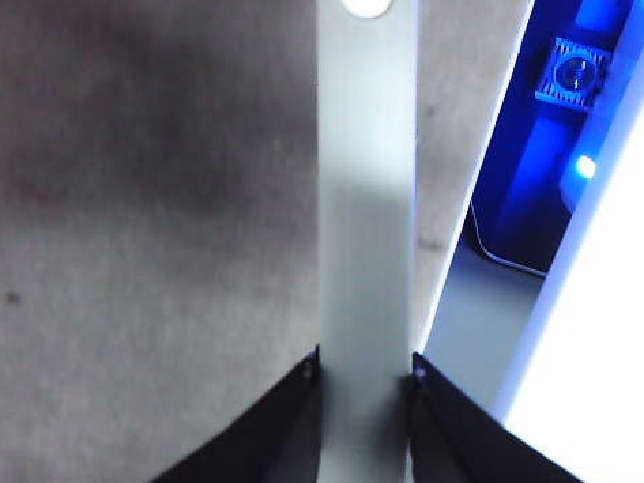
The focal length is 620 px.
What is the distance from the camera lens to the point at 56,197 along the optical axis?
0.234 meters

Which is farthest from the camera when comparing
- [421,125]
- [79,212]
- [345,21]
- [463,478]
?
[79,212]

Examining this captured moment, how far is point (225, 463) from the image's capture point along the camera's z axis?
8.7cm

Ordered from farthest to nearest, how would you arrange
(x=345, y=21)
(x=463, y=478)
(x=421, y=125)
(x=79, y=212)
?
(x=79, y=212) → (x=421, y=125) → (x=345, y=21) → (x=463, y=478)

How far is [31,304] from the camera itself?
246 mm

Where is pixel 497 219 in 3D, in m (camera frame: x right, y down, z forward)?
(0.254, -0.032, 0.879)

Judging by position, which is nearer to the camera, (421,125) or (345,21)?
(345,21)

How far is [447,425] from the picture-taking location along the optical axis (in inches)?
3.76

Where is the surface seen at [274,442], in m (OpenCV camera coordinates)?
(-0.007, 0.030, 0.093)

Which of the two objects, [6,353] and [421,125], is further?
[6,353]

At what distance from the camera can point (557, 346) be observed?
9.03 inches

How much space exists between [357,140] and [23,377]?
20.5 cm

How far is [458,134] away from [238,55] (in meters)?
0.079

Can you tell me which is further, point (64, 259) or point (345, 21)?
point (64, 259)

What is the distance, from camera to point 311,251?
22.6 centimetres

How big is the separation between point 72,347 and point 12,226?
0.051 meters

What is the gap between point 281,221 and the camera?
0.738 feet

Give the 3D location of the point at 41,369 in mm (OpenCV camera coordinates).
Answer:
(-110, 51, 253)

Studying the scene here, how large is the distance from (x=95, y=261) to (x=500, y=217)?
72.6 cm

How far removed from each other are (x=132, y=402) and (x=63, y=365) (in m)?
0.030

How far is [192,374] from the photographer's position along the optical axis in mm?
245

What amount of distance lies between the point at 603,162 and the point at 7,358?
0.240 m

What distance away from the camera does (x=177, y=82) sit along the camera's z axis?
0.218 meters
